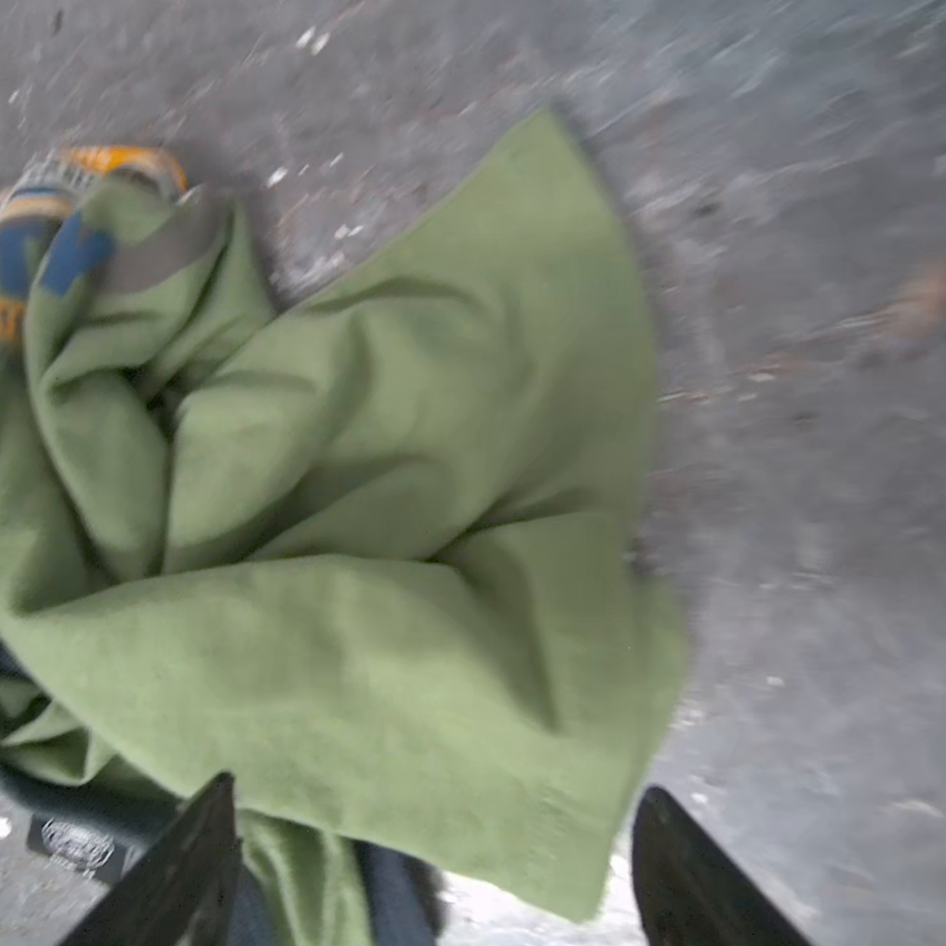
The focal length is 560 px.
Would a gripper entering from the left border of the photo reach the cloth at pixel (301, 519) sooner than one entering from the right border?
Yes.
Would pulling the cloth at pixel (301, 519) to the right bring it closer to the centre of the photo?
Yes.
